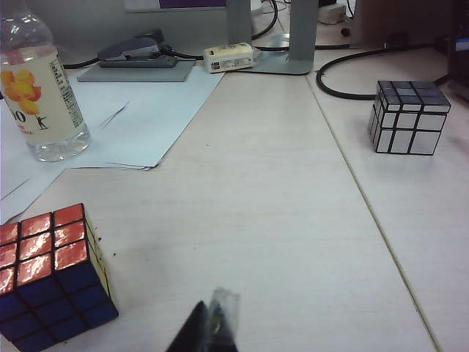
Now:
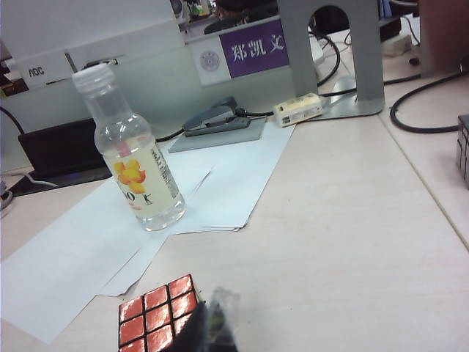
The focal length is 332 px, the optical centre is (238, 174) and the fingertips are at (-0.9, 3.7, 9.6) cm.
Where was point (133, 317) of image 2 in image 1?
[3, 244]
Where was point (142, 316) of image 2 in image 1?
[15, 243]
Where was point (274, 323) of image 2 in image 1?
[175, 261]
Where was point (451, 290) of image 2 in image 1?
[350, 238]
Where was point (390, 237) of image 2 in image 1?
[300, 187]
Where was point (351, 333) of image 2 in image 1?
[252, 272]
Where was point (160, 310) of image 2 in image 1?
[39, 239]
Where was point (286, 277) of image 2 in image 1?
[194, 218]
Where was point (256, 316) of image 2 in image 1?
[156, 254]
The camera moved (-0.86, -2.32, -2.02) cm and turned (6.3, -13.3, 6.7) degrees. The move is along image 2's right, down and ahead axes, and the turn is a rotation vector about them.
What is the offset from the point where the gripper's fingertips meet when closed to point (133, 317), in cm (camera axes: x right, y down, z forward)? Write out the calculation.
Match in image 1: (3, 244)
Lens distortion: small
Without the rotation = (3, 244) rotated by (-6.3, 13.3, -6.7) degrees = (109, 293)
Parallax in x = 109 - 133 = -24 px
Pixels from centre = 109 - 238 = -129 px
Depth = (focal length · move right - pixels from centre · move ahead) / parallax = (332 · (-0.86) - (-129) · (-2.02)) / (-24) = (-285.52 - 260.58) / (-24) = -546.1 / (-24) = 22.8 cm
Right of the camera = (x - centre x) · depth / focal length = (133 - 238) · 22.8 / 332 = -7.2 cm
Down from the camera = (y - centre y) · depth / focal length = (317 - 174) · 22.8 / 332 = 9.8 cm
From the fingertips = (right, down, depth) - fingertips = (-7.2, 9.8, 22.8) - (-0.9, 3.7, 9.6) = (-6.3, 6.1, 13.2) cm
Is that point where the fingertips would close? no
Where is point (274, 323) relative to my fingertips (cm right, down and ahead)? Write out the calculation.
Match in image 1: (175, 261)
Lens distortion: small, but the point shifts too little to triangulate reliably
Depth ≈ 26.7 cm
Right of the camera ≈ 2.8 cm
Down from the camera ≈ 11.8 cm
From the fingertips = (right, down, depth) - fingertips = (2.8, 11.8, 26.7) - (-0.9, 3.7, 9.6) = (3.7, 8.1, 17.1) cm
Is that point where the fingertips would close? no
